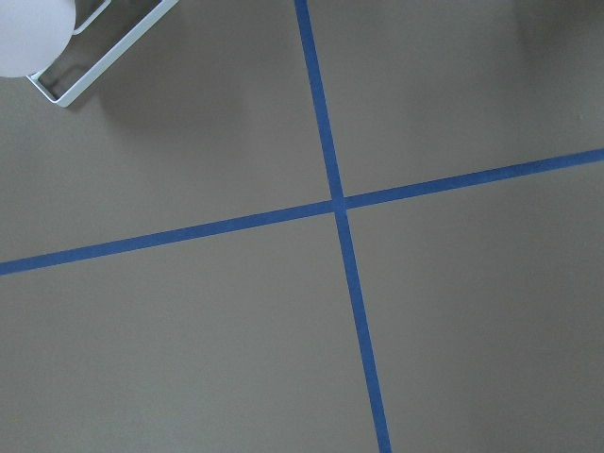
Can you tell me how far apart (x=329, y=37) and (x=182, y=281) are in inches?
9.00

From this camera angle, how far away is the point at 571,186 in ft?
1.159

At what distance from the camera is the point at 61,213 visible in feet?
1.161

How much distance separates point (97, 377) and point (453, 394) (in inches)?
11.49

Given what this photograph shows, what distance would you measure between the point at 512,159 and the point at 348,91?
143 millimetres

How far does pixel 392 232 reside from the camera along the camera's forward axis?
35.5 centimetres

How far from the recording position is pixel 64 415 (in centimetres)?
36.1

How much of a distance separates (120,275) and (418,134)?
266 mm

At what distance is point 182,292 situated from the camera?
0.356 metres

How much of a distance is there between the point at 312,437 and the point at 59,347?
220 millimetres

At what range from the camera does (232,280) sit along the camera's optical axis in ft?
1.168

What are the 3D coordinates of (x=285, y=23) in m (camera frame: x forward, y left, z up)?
(0.349, 0.013, 0.164)

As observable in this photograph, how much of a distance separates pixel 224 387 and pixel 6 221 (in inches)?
8.75

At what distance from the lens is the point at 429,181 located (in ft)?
1.158

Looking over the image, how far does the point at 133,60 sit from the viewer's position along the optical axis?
35.0 centimetres

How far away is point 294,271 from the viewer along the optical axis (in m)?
0.356

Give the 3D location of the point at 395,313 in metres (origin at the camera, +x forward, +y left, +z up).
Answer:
(0.357, -0.076, -0.069)

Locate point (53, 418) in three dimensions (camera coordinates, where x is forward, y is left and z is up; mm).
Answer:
(361, 206, -157)
